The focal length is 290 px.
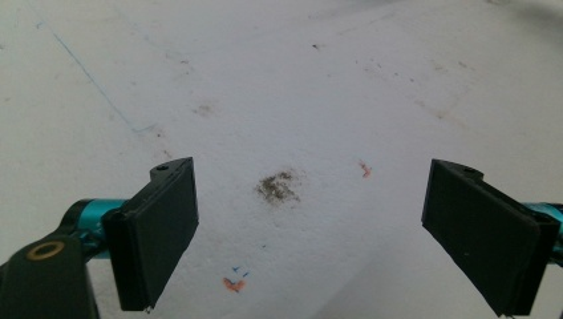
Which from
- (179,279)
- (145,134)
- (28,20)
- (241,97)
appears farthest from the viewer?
(28,20)

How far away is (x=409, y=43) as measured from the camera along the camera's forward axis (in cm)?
29.6

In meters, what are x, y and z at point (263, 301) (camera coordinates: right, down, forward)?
(-0.008, 0.060, 0.123)

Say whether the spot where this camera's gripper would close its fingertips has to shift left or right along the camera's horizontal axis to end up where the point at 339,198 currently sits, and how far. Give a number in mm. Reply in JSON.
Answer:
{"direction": "right", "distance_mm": 23}

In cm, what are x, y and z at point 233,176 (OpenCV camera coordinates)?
(-2.7, 0.9, 16.1)

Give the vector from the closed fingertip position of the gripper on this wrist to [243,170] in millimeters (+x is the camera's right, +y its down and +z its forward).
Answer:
(-31, -1, 51)

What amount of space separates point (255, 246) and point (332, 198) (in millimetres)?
51

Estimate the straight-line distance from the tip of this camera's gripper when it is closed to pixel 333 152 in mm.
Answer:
74

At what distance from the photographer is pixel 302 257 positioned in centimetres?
13.8

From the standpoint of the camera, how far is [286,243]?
0.141 m

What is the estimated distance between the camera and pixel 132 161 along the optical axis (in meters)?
0.157

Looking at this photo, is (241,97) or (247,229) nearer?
(247,229)

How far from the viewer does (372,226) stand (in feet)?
0.503

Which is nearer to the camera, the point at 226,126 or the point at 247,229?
the point at 247,229

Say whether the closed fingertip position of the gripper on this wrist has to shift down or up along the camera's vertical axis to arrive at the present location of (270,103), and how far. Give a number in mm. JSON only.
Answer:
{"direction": "up", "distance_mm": 47}

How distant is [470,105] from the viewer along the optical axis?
238 millimetres

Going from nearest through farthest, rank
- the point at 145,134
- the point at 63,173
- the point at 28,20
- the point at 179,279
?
1. the point at 179,279
2. the point at 63,173
3. the point at 145,134
4. the point at 28,20

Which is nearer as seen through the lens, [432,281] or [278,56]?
[432,281]

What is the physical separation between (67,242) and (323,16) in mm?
311

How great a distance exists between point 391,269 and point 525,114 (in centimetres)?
20.5

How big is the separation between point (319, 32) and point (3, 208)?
0.873ft

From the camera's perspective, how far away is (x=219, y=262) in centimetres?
13.0

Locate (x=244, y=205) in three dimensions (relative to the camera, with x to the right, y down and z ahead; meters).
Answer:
(-0.019, 0.024, 0.150)

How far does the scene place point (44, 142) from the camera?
15.7 centimetres

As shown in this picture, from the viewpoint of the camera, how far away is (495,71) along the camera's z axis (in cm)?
28.6

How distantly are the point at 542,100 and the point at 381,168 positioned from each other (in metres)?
0.205

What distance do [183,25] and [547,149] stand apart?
12.23 inches
